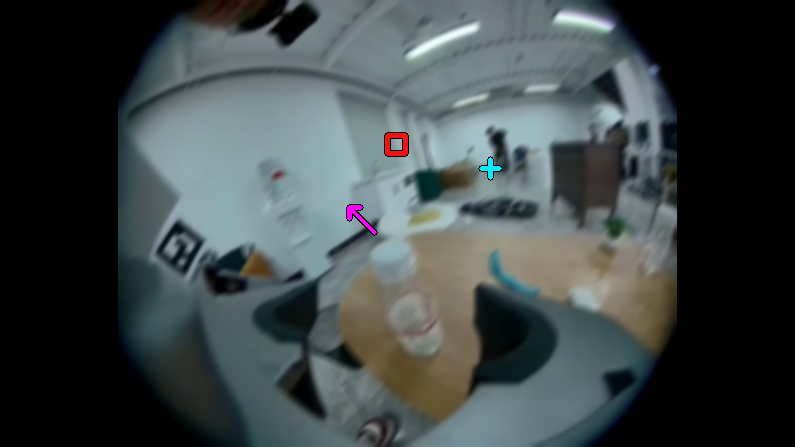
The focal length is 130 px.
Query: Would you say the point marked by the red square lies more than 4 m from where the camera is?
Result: No
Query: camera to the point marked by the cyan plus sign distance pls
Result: 4.41 m
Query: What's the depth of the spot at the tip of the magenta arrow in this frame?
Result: 1.81 m
